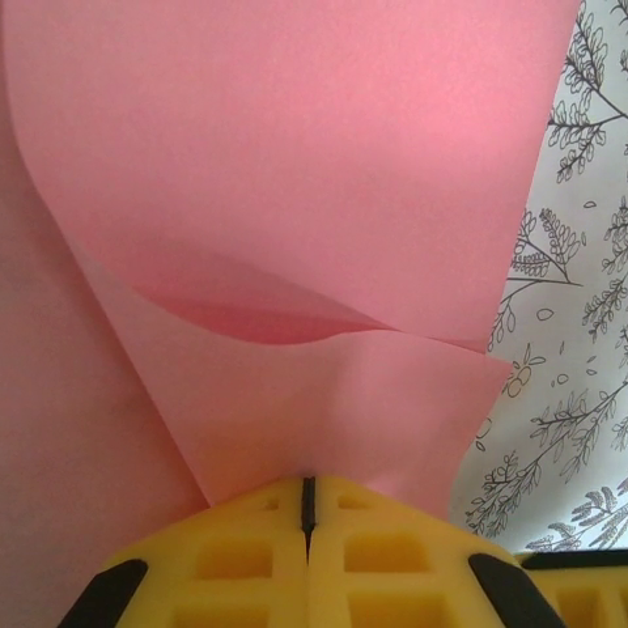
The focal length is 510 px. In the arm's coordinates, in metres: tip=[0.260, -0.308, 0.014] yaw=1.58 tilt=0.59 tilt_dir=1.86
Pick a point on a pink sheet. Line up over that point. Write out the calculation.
Pink sheet: pixel (250, 169)
Spot straight below the gripper: (302, 496)
Error right in the picture ≈ -0.007 m
Error up in the picture ≈ 0.059 m
Picture right, in the arm's axes = (cos(yaw), sin(yaw)) = (cos(1.58), sin(1.58)) = (-0.009, 1.000)
Picture up, in the arm's axes = (-sin(yaw), cos(yaw)) = (-1.000, -0.009)
Move = error right × picture right + error up × picture up = -0.007 × (-0.009, 1.000) + 0.059 × (-1.000, -0.009) = (-0.059, -0.008) m
Target = tip + move = (0.260, -0.308) + (-0.059, -0.008) = (0.201, -0.316) m
Length of the move = √((-0.059)² + (-0.008)²) = 0.060 m
Lined up already (within 0.02 m)? 0.060 ≥ 0.02, so no
